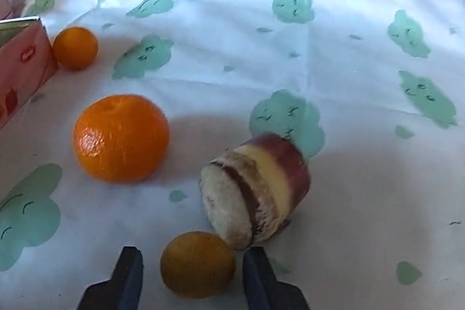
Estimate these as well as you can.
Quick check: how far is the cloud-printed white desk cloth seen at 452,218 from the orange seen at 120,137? 6.6 inches
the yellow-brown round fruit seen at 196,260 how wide 1.1 inches
